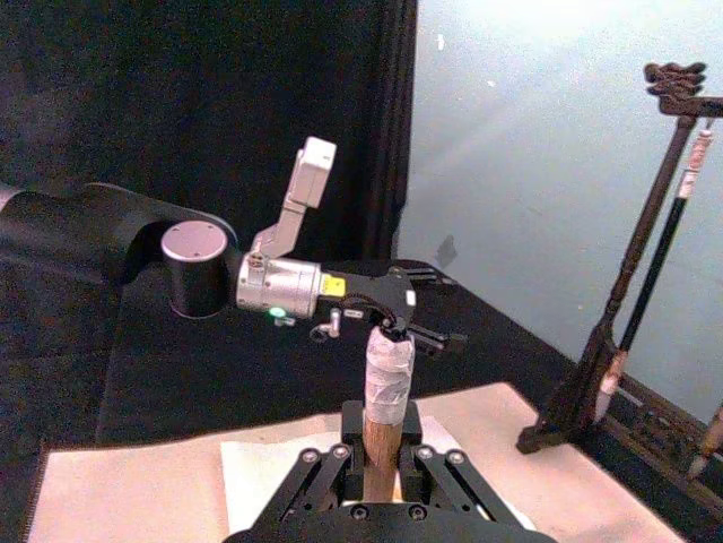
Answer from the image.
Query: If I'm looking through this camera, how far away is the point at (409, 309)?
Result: 43.5 cm, roughly.
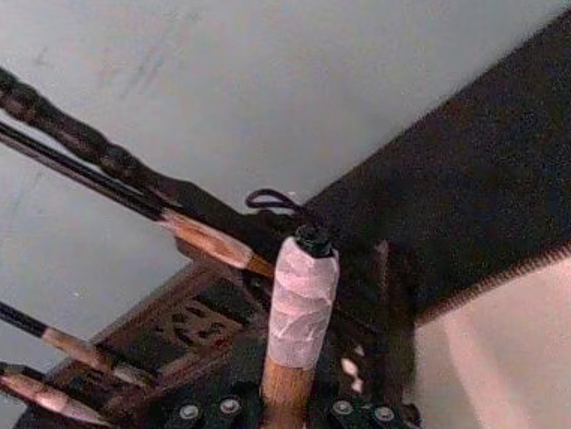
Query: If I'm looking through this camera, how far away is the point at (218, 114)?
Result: 41.3 cm, roughly.
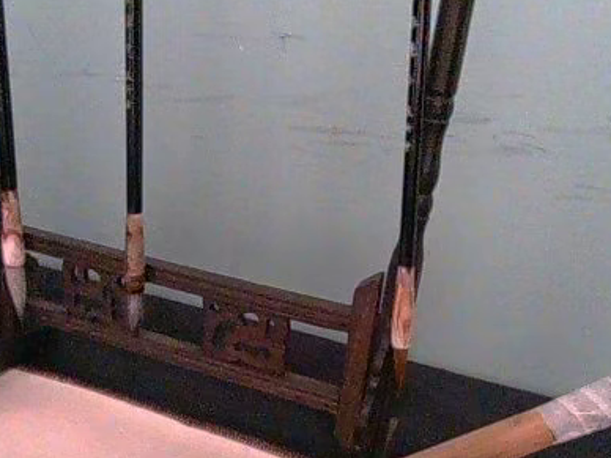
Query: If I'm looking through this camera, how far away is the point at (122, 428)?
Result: 35.5 cm, roughly.
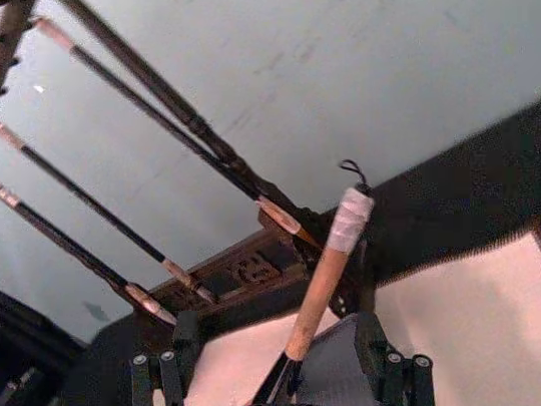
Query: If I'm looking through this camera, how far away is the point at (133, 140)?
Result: 51.5 cm, roughly.
